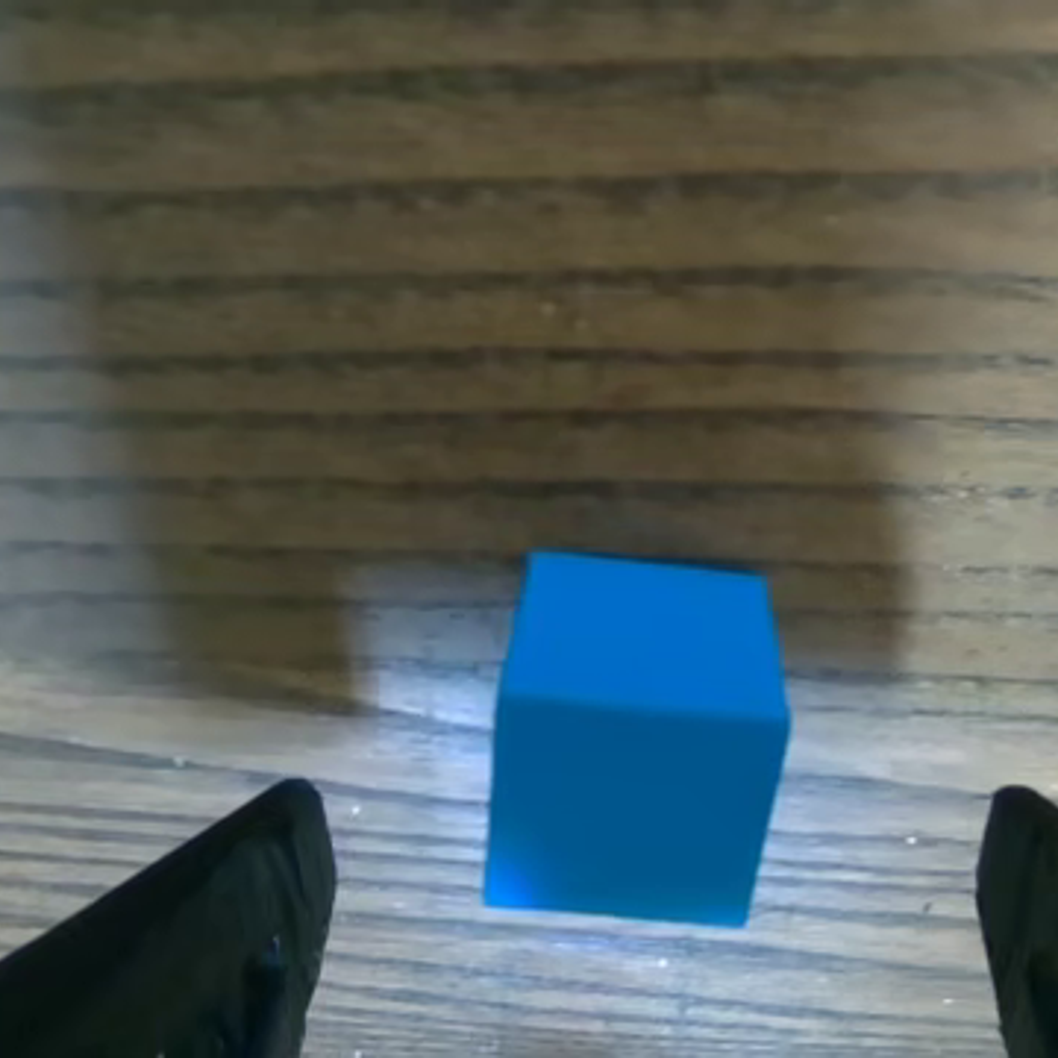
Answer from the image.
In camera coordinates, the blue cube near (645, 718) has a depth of 9 centimeters.
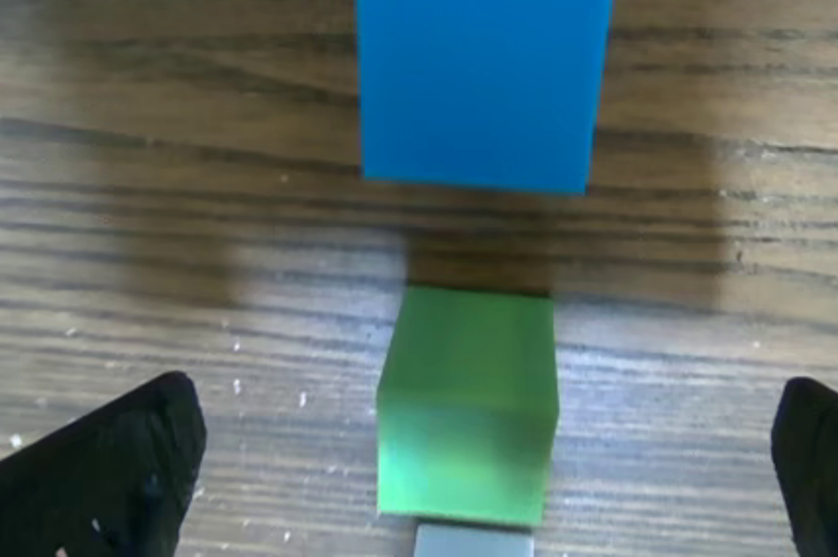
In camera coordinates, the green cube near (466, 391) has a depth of 9 centimeters.
